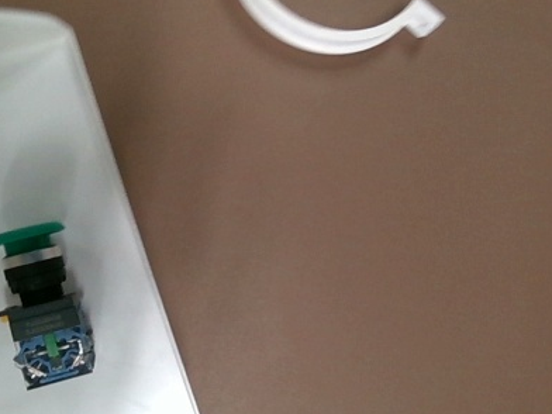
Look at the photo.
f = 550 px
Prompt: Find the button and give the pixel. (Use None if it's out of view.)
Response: (38, 304)

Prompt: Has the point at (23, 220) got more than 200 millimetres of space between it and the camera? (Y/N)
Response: Y.

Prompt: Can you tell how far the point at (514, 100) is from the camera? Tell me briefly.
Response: The camera is separated from the point at (514, 100) by 458 millimetres.

